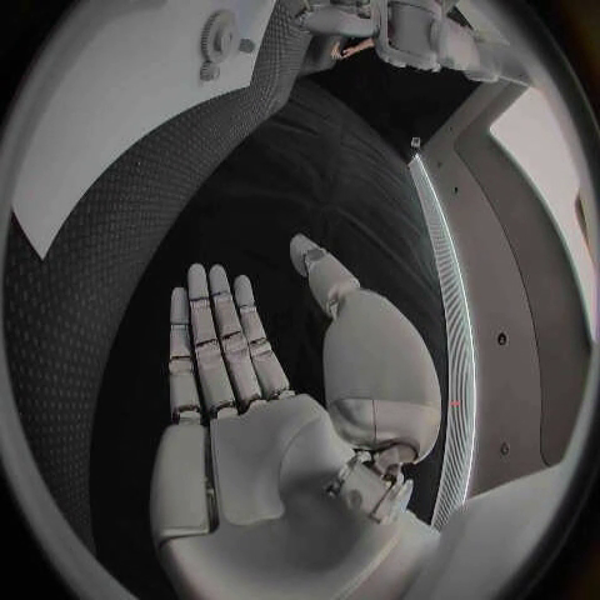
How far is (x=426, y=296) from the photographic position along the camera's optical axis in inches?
42.21

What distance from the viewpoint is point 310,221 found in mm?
793

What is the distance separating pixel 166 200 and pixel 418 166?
3.002 meters

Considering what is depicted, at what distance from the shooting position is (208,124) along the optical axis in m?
0.194

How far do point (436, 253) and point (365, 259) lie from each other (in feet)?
4.072

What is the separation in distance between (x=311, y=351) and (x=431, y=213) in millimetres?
2082

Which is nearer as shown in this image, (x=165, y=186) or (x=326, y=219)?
(x=165, y=186)

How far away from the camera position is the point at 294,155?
2.961ft

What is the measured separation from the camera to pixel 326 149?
3.493 feet

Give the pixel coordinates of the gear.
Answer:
[223,30]

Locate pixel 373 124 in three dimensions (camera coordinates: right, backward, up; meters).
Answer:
(1.125, -1.767, 2.034)

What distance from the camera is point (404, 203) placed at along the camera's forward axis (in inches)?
53.02

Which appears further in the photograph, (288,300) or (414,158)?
(414,158)

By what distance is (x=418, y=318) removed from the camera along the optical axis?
3.117 feet

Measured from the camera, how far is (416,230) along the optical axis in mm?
1296

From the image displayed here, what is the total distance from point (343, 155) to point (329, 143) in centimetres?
13.8

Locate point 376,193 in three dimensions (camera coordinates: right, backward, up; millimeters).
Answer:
(653, -1150, 685)

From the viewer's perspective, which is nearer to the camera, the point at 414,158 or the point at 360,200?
the point at 360,200
